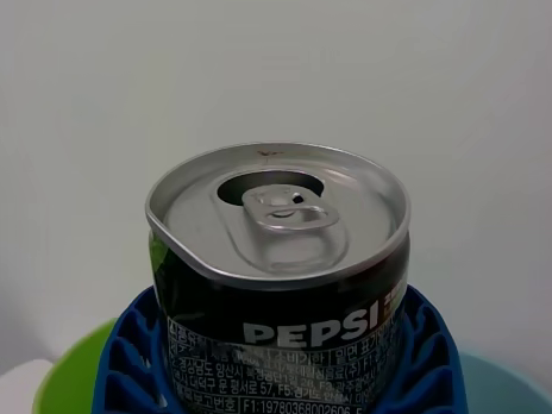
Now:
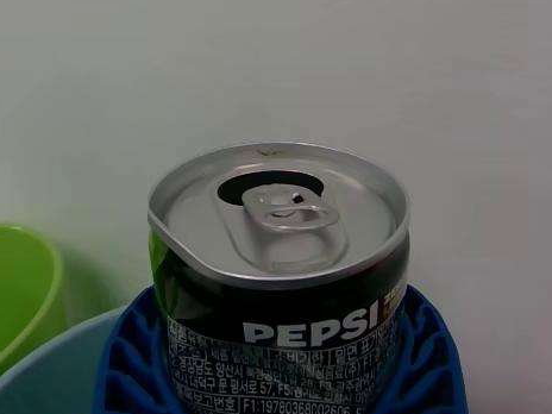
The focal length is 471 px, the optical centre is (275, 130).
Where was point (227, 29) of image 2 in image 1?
[393, 128]
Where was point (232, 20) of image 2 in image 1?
[396, 122]
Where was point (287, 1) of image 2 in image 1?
[438, 104]
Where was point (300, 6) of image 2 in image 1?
[449, 106]
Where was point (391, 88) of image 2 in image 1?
[533, 159]
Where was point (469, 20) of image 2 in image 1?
out of view
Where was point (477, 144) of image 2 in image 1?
out of view
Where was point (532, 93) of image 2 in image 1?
out of view
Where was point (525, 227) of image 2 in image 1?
out of view
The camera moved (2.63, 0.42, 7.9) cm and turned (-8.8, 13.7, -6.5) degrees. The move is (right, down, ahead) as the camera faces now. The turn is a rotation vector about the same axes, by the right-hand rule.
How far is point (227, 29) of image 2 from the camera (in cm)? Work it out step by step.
Same point in image 1: (393, 128)
Lens distortion: small
With the camera's turn undone = (393, 128) rotated by (8.8, -13.7, 6.5) degrees = (282, 63)
Disparity in x = 282 - 227 = 55 px
Pixels from centre = 282 - 275 = 7 px
Depth = (focal length * move right - pixels from centre * move ahead) / disparity = (471 * 2.63 - 7 * 7.9) / 55 = (1238.73 - 55.3) / 55 = 1183.43 / 55 = 21.5 cm
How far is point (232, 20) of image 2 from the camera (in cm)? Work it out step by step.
Same point in image 1: (396, 122)
Lens distortion: small
With the camera's turn undone = (396, 122) rotated by (8.8, -13.7, 6.5) degrees = (286, 57)
Disparity in x = 286 - 232 = 54 px
Pixels from centre = 286 - 275 = 11 px
Depth = (focal length * move right - pixels from centre * move ahead) / disparity = (471 * 2.63 - 11 * 7.9) / 54 = (1238.73 - 86.9) / 54 = 1151.83 / 54 = 21.3 cm
